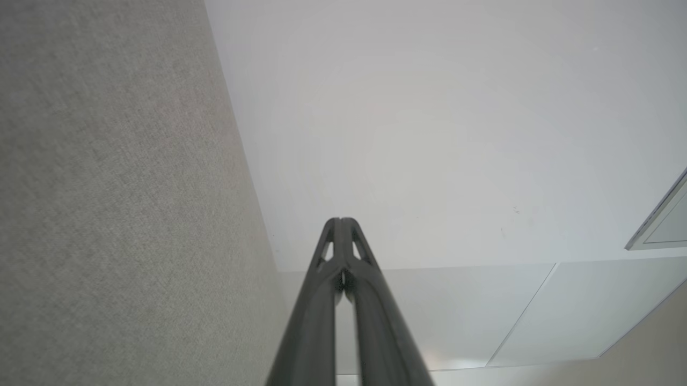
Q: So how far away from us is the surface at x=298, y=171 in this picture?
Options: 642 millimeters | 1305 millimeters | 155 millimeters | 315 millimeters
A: 642 millimeters
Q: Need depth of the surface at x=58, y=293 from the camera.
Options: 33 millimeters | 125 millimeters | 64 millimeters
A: 125 millimeters
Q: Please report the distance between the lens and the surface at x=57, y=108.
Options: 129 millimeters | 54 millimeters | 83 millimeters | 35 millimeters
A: 129 millimeters
